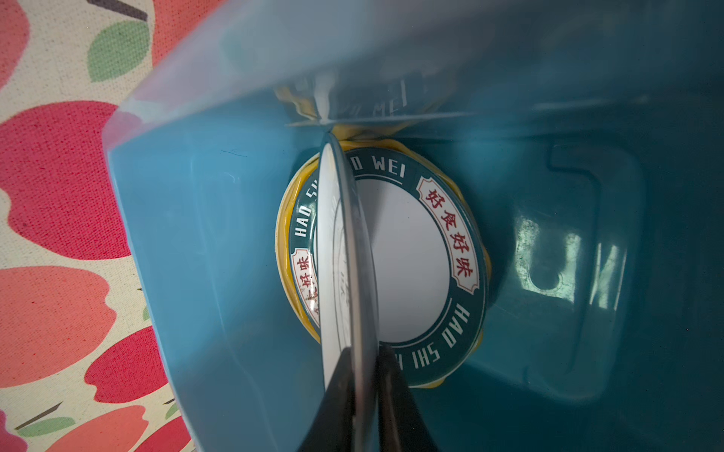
Judging from the image, how far is pixel (213,321) from the plate at (329,254)? A rough figure will do.

18 centimetres.

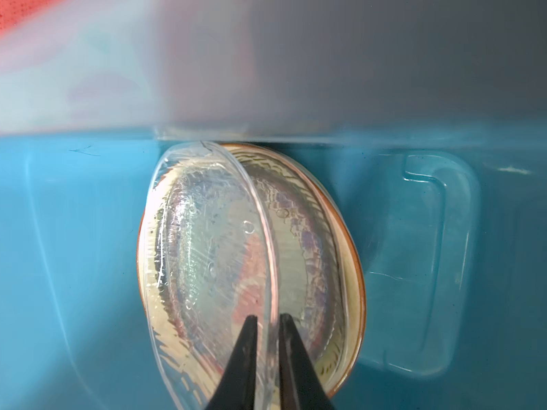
Judging from the image, how far is pixel (234,364) from pixel (356,172)? A rough figure will do.

16 centimetres.

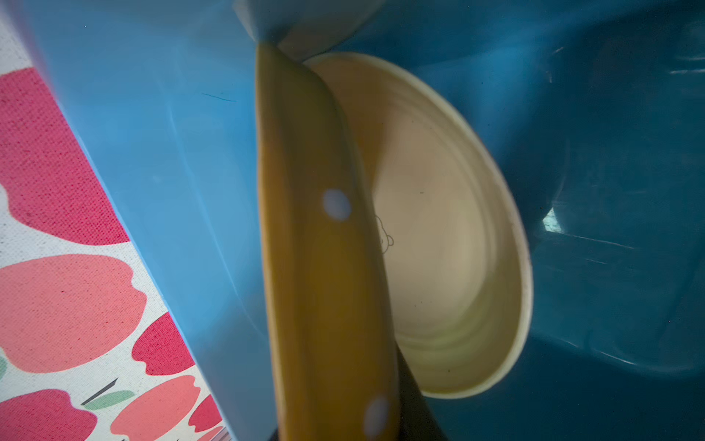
Judging from the image, how far is the pale yellow plate at (450,248) from pixel (71,271)? A rough figure will do.

41 centimetres.

